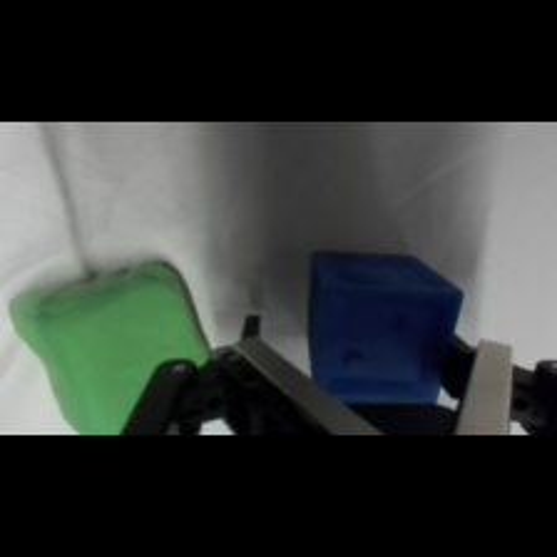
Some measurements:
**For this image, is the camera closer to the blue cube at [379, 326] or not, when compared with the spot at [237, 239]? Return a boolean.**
True

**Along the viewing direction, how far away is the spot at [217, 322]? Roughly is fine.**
17 cm.

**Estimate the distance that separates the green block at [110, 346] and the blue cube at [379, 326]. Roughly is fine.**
12 cm.

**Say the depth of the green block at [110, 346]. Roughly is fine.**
14 cm.

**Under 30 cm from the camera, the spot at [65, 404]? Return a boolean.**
True

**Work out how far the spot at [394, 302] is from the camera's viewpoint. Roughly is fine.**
11 cm.

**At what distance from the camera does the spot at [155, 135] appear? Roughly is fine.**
14 cm.

